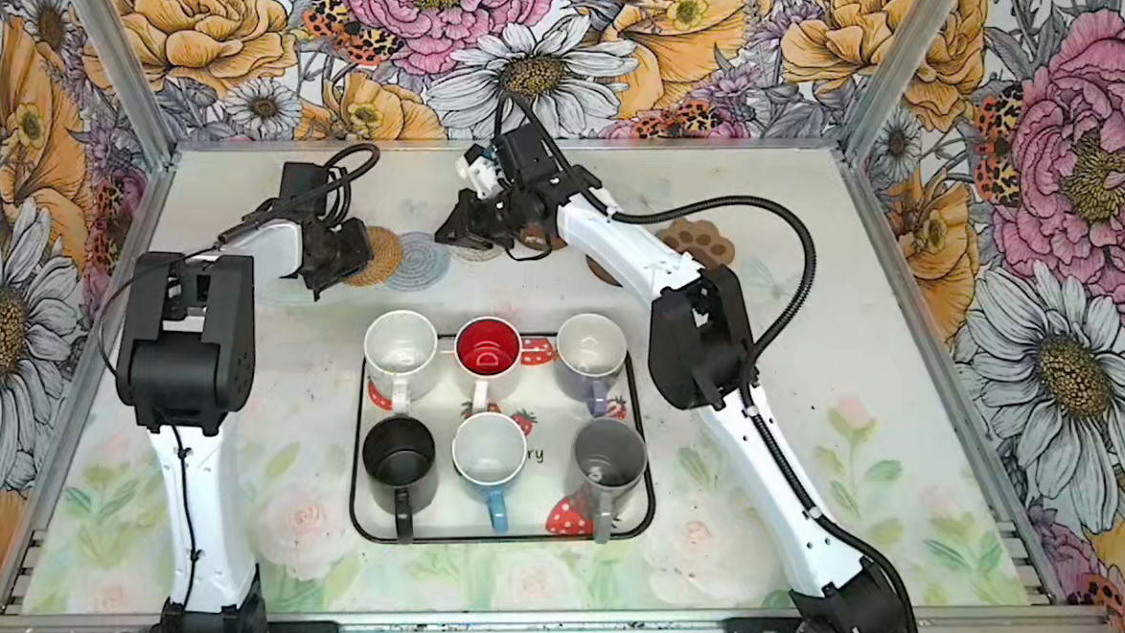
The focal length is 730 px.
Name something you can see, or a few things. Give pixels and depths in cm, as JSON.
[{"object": "lavender mug", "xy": [590, 352], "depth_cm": 96.6}, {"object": "strawberry print serving tray", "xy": [533, 462], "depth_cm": 89.2}, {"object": "grey mug", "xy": [608, 458], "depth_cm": 86.0}, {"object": "red inside white mug", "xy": [488, 349], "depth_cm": 96.5}, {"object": "black mug", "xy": [399, 458], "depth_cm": 87.5}, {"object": "blue handled white mug", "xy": [489, 450], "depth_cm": 85.9}]
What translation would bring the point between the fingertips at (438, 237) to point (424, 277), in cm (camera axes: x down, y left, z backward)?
5.9, 2.2, -1.2
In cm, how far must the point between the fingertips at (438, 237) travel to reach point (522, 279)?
13.9
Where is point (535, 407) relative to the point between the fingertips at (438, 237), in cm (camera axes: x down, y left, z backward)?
21.3, -13.1, 12.3
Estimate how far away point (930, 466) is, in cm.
90.0
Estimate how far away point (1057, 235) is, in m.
0.853
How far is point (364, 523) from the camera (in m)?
0.831
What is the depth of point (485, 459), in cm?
86.8
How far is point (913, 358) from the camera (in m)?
1.008
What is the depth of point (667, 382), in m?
0.738
